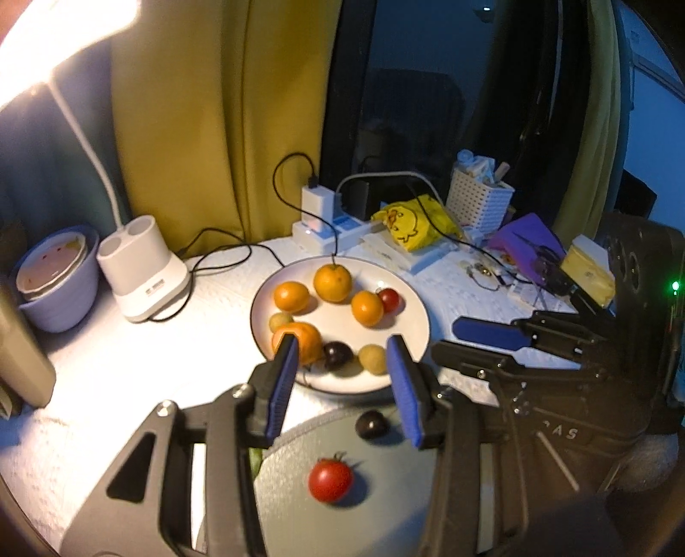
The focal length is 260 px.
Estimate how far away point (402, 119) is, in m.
0.456
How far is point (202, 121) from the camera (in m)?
0.216
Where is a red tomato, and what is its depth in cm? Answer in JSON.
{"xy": [332, 476], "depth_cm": 13.4}
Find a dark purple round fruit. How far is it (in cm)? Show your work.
Position in the image: (336, 352)
Endpoints: (324, 356), (353, 354)
Apparent span = √((353 - 324)² + (356 - 354)²) = 29 px
Real span ≈ 2.5 cm
Distance from the camera = focal length × real span / apparent span = 260 × 2.5 / 29 = 22.4 cm
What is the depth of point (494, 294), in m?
0.340
